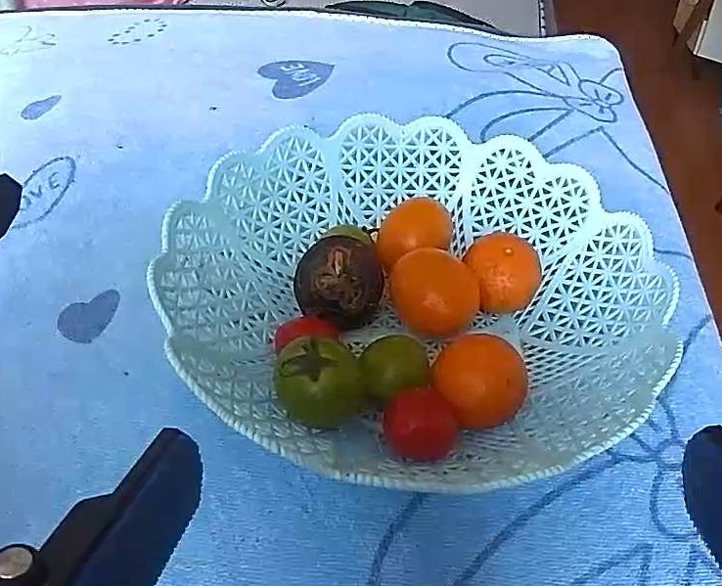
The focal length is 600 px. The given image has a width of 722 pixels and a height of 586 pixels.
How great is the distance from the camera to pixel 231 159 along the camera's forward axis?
0.909 feet

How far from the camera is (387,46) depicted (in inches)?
20.35

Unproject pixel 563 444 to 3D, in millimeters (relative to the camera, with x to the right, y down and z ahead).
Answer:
(71, 55, 202)

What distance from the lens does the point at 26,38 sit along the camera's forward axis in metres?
0.526

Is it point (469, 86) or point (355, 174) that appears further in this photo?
point (469, 86)

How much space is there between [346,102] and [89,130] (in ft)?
0.642

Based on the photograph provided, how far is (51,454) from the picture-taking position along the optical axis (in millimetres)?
231

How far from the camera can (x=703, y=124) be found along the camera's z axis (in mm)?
2071

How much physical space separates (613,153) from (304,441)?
32.8cm

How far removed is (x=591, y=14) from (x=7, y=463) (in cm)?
345.5

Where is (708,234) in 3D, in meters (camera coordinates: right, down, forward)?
(1.011, -0.167, 1.545)

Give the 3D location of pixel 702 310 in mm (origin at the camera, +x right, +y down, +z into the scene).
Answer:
(189, 11, 297)

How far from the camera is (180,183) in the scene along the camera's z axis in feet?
1.194

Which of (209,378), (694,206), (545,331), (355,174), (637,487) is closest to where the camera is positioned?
(209,378)

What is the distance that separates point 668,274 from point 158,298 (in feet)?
0.677

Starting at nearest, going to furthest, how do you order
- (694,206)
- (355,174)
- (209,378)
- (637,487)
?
(209,378), (637,487), (355,174), (694,206)

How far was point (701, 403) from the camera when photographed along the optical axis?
25.2 centimetres

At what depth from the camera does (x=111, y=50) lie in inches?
19.99

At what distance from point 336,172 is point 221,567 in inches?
7.93

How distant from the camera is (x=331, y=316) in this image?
0.855 ft

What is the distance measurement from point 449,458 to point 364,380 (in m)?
0.043

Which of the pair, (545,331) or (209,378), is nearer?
(209,378)

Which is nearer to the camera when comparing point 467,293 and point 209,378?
point 209,378
